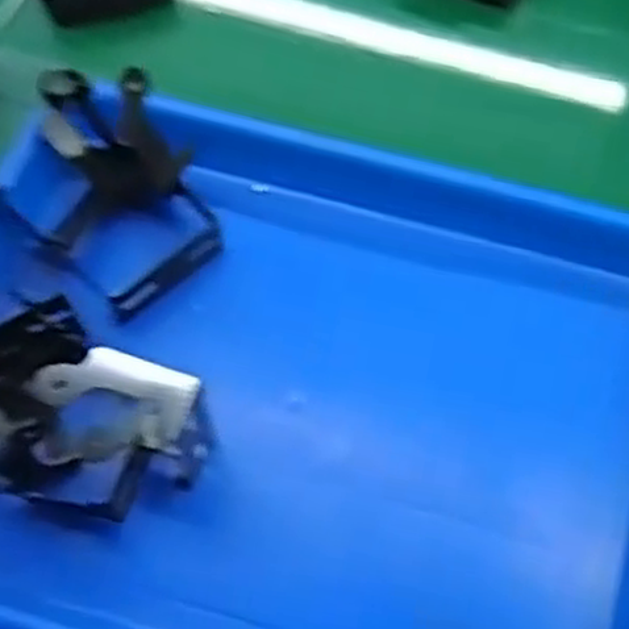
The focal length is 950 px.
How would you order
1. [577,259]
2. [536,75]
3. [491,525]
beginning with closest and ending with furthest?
[491,525]
[577,259]
[536,75]

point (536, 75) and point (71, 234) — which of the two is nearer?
point (71, 234)

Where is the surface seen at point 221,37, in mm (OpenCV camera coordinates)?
(-51, -157, 549)

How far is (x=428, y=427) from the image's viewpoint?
16.65 inches

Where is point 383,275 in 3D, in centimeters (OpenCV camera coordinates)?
(3.4, -1.9, 45.4)

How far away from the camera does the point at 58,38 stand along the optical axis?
21.55 inches

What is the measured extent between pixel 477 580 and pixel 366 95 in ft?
0.95

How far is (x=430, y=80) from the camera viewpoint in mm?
538

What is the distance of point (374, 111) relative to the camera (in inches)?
21.70

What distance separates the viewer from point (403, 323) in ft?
1.46

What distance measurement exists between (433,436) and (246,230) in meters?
0.13

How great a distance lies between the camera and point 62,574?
1.260 ft

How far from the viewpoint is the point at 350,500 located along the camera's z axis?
1.345 feet

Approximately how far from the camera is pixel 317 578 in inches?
15.47

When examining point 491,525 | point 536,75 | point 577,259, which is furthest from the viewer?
point 536,75

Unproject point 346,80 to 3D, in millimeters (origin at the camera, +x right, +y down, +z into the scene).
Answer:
(20, -134, 547)

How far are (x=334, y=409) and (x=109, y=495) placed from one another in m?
0.11

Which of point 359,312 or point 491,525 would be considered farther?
point 359,312

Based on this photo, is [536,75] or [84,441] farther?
[536,75]

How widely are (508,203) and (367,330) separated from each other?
9.0 cm

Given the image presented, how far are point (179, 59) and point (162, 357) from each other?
0.20m

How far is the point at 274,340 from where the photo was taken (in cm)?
44.3

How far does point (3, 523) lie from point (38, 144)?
0.18 m
